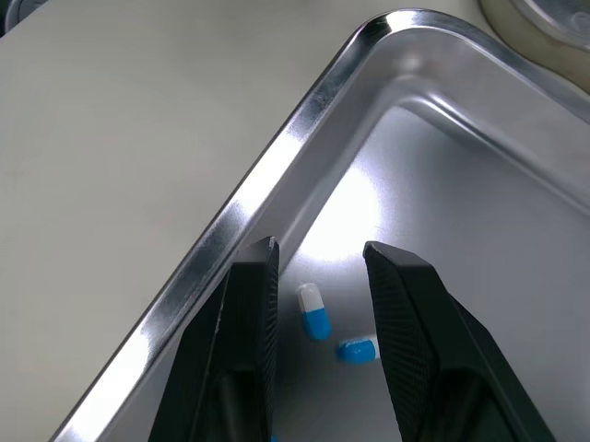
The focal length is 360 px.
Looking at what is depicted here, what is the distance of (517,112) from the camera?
6.31 inches

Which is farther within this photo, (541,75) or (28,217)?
(541,75)

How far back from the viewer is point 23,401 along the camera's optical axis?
115 millimetres

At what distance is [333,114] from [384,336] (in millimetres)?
86

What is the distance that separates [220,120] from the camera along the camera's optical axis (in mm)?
150

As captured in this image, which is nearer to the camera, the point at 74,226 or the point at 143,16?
the point at 74,226

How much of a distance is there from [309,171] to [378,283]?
0.064m

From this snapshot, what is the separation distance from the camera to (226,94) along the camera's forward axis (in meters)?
0.153

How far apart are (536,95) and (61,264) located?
0.202m

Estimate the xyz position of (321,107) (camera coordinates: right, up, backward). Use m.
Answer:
(0.009, 0.042, -0.132)

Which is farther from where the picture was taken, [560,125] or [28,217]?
[560,125]

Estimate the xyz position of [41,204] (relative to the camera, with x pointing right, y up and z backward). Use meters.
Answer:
(-0.093, 0.006, -0.131)

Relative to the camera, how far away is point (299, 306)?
0.137m

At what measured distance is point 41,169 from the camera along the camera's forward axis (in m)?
0.134

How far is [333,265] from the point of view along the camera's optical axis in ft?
0.469

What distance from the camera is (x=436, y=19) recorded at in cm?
15.1

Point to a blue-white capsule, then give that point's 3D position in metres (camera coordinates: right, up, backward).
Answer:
(314, 310), at (0.007, -0.033, -0.136)

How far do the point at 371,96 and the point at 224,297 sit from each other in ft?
0.413
